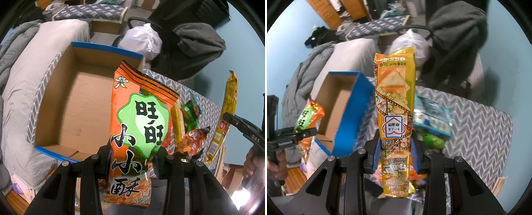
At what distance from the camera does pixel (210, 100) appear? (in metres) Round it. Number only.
0.42
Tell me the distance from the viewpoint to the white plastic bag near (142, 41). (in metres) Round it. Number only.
0.46
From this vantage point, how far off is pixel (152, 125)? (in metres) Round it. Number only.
0.08
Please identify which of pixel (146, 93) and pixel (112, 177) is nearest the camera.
pixel (112, 177)
